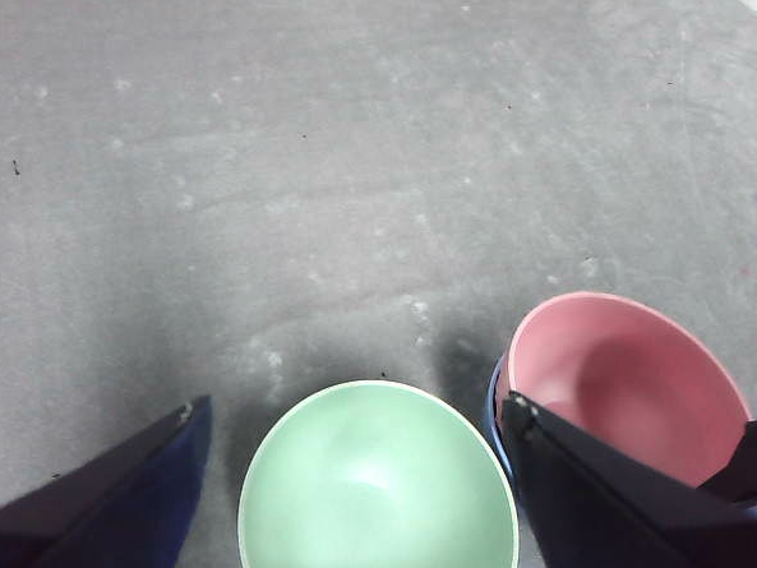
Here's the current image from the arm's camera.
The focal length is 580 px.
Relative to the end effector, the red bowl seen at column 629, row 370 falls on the right.
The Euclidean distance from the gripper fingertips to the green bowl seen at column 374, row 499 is 0.27 metres.
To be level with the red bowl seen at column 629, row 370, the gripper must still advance 0.24 metres.
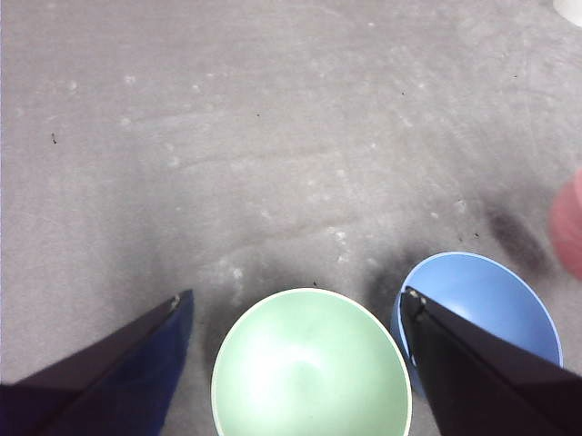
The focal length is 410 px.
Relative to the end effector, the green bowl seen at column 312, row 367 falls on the right.
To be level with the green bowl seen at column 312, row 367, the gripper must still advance 0.20 metres.
